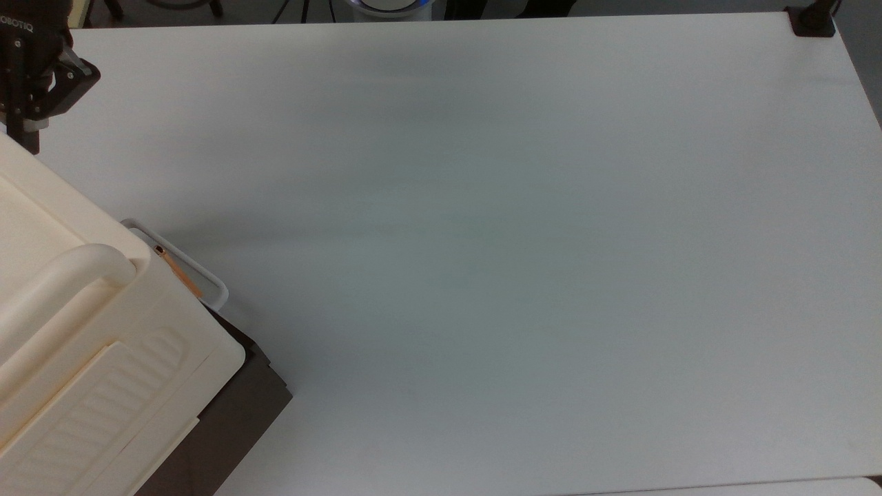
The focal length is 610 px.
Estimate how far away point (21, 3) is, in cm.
45.8
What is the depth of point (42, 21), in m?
0.479
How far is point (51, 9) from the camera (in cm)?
47.5
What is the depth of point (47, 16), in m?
0.474
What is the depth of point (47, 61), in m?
0.493
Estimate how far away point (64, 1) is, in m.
0.484
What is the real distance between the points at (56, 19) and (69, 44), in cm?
2.2
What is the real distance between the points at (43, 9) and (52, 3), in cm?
0.8
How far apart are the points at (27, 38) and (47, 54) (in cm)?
1.8
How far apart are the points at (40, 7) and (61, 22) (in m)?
0.020
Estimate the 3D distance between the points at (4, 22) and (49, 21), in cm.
3.9
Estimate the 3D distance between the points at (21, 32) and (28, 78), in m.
0.037
